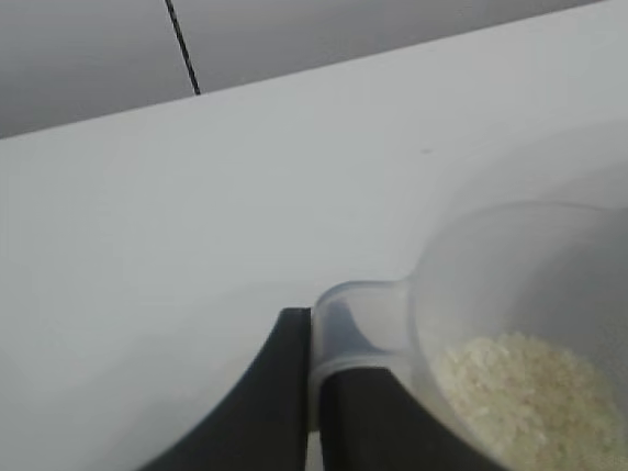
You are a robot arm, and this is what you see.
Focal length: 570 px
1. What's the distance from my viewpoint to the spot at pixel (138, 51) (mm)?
380 mm.
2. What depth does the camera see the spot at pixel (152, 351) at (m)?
0.224 m.
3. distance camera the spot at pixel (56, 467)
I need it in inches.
7.8 in.
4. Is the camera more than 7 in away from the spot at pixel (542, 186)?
Yes.
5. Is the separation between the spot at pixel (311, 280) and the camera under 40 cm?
Yes.
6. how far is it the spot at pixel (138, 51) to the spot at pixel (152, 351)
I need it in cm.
23.7 cm.
